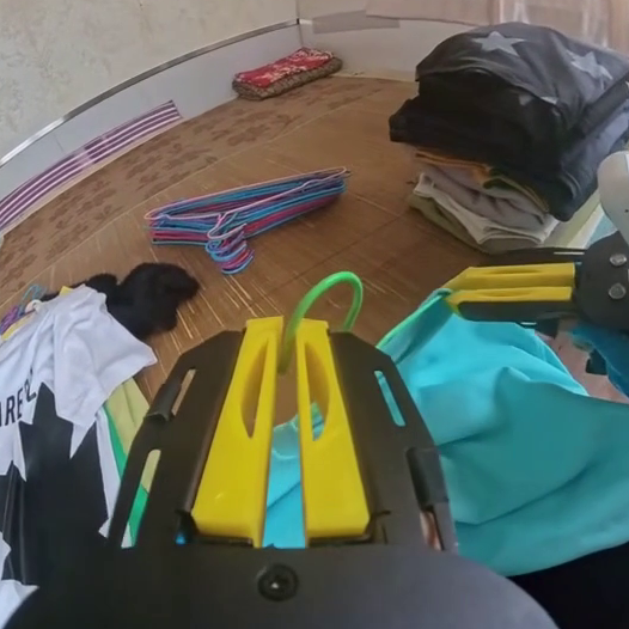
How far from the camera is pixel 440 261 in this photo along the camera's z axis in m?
0.594

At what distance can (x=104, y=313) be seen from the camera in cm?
56.8

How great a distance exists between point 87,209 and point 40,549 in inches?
54.73

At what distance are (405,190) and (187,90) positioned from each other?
72.14 inches

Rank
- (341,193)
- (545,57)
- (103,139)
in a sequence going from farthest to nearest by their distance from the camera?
(103,139) > (341,193) > (545,57)

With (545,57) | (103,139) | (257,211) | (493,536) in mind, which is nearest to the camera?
(493,536)

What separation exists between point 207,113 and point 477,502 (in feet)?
7.648

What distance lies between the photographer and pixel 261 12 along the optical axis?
5.718 ft

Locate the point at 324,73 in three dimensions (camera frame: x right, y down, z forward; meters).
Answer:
(0.088, -1.519, 1.822)

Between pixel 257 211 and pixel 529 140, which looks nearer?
pixel 529 140

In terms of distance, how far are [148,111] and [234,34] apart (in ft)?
2.593

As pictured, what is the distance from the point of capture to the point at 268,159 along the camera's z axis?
108.1 cm

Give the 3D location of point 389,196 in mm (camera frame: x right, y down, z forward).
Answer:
(181, -279, 768)

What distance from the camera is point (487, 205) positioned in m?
0.535

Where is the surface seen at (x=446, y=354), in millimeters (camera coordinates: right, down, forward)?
(172, 51, 420)

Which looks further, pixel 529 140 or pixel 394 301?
pixel 394 301

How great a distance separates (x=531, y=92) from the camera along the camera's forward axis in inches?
12.87

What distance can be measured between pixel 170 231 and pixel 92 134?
4.974ft

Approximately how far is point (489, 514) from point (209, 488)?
1.182ft

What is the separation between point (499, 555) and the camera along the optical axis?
0.266m

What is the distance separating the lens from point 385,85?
58.23 inches

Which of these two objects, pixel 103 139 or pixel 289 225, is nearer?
pixel 289 225

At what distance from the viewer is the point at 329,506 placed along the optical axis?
64 mm
